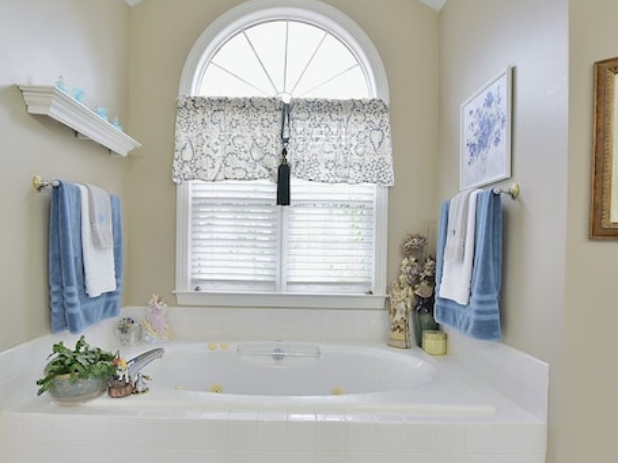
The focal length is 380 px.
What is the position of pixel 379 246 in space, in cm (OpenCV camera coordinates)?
(45, 10, 252)

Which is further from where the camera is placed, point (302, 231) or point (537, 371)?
point (302, 231)

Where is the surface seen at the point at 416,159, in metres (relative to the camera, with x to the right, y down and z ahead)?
(0.69, -0.47, 2.56)

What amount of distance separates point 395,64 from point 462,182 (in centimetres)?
95

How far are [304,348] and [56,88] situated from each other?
1823 millimetres

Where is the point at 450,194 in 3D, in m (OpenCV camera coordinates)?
(0.84, -0.21, 2.35)

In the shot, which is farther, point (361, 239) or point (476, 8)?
point (361, 239)

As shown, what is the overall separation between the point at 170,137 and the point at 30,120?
0.98 metres

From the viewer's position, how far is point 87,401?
4.76 ft

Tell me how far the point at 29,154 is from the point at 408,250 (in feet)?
6.81

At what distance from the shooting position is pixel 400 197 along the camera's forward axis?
8.34 ft

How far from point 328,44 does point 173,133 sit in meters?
1.20

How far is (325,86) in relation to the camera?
2.65 metres

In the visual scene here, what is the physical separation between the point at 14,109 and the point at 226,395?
141cm

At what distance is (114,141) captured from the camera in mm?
2032

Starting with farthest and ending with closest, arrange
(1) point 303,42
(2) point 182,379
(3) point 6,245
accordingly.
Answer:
1. (1) point 303,42
2. (2) point 182,379
3. (3) point 6,245

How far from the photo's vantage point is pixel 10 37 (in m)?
1.43

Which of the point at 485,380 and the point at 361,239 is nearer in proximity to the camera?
the point at 485,380

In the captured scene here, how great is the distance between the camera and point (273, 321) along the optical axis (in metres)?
2.46

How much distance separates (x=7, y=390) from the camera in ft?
4.48

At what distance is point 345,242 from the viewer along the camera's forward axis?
2.54 metres

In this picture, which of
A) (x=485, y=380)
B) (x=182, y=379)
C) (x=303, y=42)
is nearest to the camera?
(x=485, y=380)

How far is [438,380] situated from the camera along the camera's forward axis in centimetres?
182
